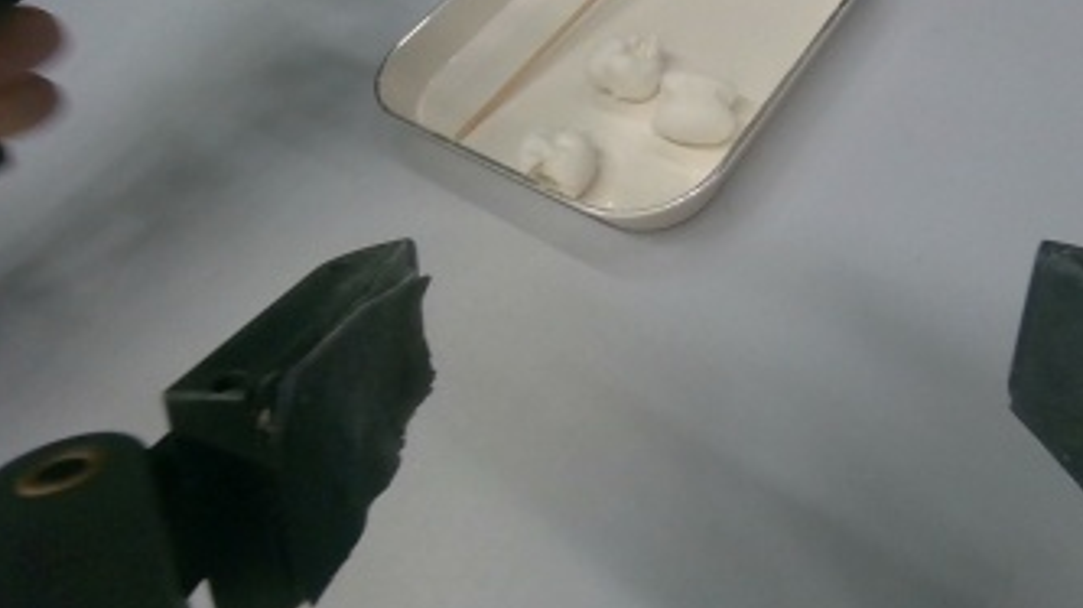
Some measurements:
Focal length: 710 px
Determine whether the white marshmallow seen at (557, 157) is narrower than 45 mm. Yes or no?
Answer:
yes
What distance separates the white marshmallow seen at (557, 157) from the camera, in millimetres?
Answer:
227 mm
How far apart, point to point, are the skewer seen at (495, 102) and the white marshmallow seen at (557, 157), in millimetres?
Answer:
55 mm
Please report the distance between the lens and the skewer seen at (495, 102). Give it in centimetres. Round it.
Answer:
27 cm
